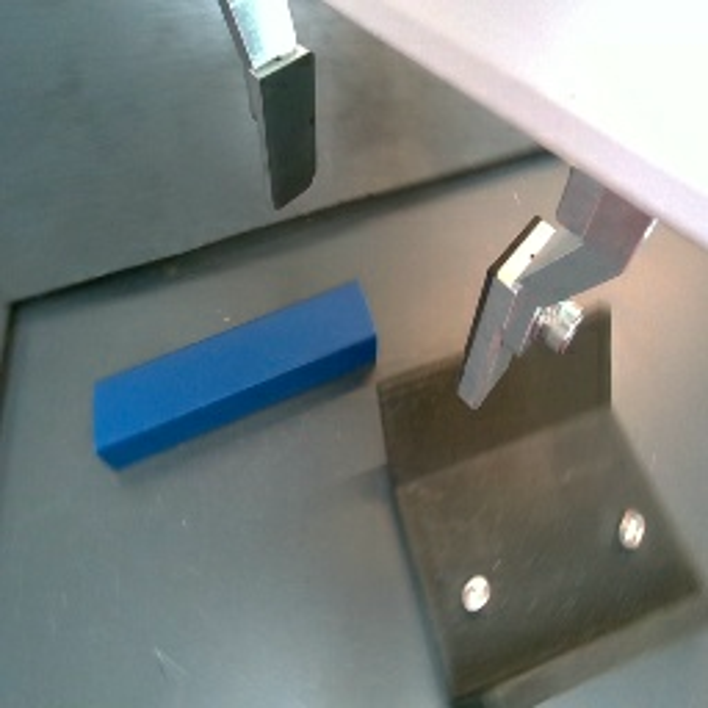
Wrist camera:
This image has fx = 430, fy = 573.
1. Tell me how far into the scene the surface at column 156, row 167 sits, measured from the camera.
26.6 cm
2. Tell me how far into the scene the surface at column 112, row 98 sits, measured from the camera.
25.7 cm
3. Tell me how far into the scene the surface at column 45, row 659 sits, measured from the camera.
19.1 cm
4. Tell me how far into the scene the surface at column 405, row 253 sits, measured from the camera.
28.1 cm
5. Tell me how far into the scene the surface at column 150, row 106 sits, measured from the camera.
26.1 cm
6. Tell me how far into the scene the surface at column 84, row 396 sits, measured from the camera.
24.5 cm
